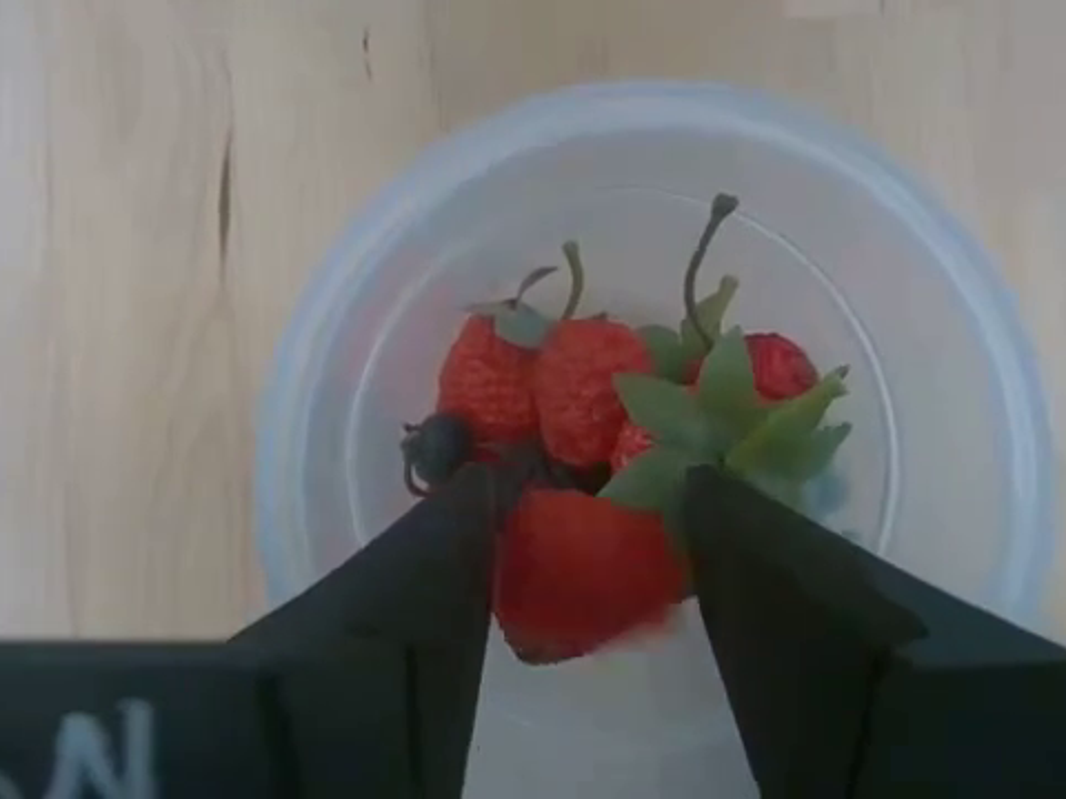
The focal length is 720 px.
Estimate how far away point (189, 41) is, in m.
0.17
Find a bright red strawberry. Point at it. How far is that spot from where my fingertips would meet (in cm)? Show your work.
Where the fingertips would meet: at (589, 522), depth ≈ 10.9 cm
Bright red strawberry: at (589, 589), depth ≈ 10.0 cm
Ahead = object depth - fingertip depth = 10.0 - 10.9 = -0.9 cm
Right of the fingertips ≈ -0.1 cm
Down from the fingertips ≈ 0.8 cm
Total distance = sqrt(ahead^2 + right^2 + down^2) = sqrt((-0.9)^2 + (-0.1)^2 + 0.8^2) = 1.2 cm
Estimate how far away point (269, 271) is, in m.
0.17
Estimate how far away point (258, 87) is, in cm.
17.4
